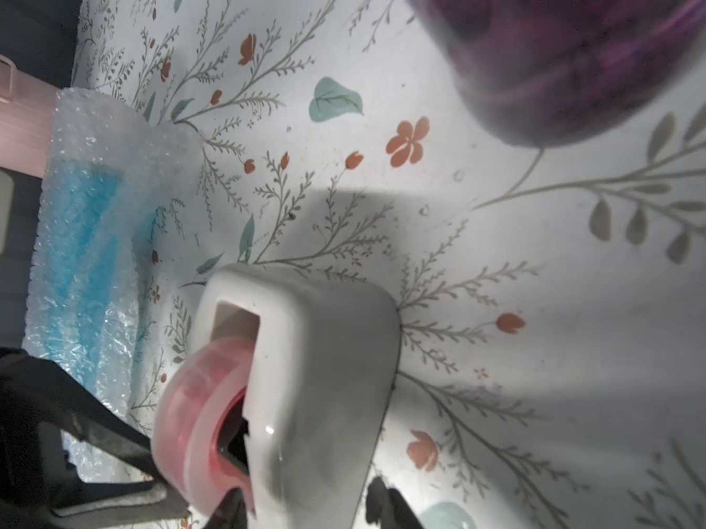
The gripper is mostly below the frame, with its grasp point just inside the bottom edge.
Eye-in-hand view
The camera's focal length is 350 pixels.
### Please tell me the depth of the bubble wrap at pixel column 124, row 164 as seen from the camera. Give it in cm.
approximately 22.5 centimetres

### On the wrist camera, does the arm need to shift up or down to be pointed dead at the bubble wrap at pixel column 124, row 164?
up

### Do I correct left or right to get aligned with the bubble wrap at pixel column 124, row 164?
left

